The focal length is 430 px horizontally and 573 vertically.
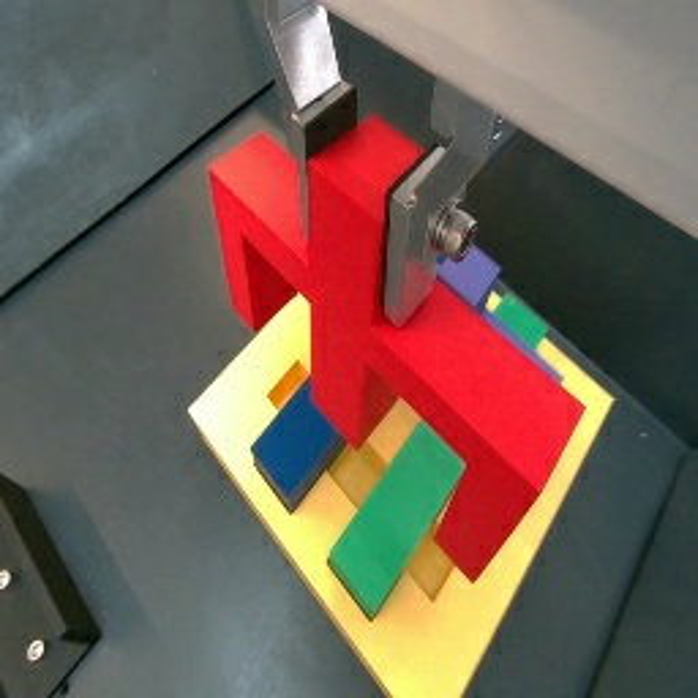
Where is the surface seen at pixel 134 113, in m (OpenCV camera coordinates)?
(-0.225, -0.193, 0.461)

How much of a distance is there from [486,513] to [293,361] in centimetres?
21.4

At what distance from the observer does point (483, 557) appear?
156mm

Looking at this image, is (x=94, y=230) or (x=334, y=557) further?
(x=94, y=230)

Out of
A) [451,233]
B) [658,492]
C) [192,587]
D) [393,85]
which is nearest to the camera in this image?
[451,233]

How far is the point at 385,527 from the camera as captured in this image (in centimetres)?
26.1

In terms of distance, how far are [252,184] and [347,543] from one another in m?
0.167

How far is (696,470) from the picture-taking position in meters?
0.349

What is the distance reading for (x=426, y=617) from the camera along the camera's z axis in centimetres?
26.7

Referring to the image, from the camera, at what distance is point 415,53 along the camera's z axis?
0.082 meters

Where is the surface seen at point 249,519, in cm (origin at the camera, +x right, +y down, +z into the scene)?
(-7.4, 10.3, 34.1)

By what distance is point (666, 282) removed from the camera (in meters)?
0.325

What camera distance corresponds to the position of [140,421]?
0.370 metres

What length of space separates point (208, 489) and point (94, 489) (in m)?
0.094

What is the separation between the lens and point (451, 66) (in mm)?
78

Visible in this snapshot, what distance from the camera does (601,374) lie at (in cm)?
39.8

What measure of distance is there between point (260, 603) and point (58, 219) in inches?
13.79

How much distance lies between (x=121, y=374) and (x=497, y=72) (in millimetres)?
392

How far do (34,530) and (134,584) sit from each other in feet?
0.259

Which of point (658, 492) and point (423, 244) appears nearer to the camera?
point (423, 244)

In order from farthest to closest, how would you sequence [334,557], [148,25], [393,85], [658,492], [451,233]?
1. [148,25]
2. [393,85]
3. [658,492]
4. [334,557]
5. [451,233]

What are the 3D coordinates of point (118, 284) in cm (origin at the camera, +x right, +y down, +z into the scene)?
(-22.3, -4.8, 42.4)
